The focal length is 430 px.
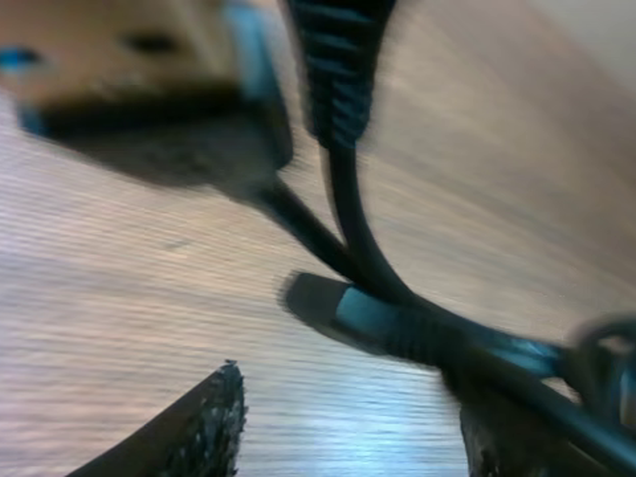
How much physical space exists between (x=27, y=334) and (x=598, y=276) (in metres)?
0.397

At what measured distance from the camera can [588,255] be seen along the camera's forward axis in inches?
13.83

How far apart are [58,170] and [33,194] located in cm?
1.2

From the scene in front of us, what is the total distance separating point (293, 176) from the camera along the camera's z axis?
8.50 inches

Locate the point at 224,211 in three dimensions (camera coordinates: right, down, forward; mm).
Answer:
(-40, -12, 194)

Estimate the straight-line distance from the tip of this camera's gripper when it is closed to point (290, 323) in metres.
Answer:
0.105

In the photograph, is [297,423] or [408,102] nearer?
[297,423]

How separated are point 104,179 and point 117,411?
0.280 ft

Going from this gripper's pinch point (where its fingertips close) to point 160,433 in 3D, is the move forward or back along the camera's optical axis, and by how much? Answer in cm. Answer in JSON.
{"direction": "back", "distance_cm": 3.0}

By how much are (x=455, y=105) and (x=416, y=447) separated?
223mm

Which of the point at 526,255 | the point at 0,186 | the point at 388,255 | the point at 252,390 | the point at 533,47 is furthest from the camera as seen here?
the point at 533,47

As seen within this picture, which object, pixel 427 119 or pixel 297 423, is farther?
pixel 427 119

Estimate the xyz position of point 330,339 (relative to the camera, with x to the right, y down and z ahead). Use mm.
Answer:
(7, 48, 206)

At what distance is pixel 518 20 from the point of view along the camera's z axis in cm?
37.8

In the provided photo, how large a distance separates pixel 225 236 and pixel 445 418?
0.154m

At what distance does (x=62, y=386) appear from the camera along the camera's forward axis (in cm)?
15.1

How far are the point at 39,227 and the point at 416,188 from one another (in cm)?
18.9

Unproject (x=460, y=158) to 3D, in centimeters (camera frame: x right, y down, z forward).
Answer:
(9.9, -5.5, 28.9)

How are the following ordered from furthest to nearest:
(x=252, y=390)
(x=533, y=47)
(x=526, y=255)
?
(x=533, y=47), (x=526, y=255), (x=252, y=390)

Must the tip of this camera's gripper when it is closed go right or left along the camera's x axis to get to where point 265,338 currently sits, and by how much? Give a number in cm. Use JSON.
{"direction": "left", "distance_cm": 3.0}

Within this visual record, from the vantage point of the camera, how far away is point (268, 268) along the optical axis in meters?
0.198

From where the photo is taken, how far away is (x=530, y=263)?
30.5cm

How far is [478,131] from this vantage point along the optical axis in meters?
0.307

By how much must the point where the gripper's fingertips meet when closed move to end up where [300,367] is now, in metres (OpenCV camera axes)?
(-0.016, 0.024, 0.100)

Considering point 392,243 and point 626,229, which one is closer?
point 392,243

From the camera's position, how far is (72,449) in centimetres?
14.8

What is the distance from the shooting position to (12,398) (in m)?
0.144
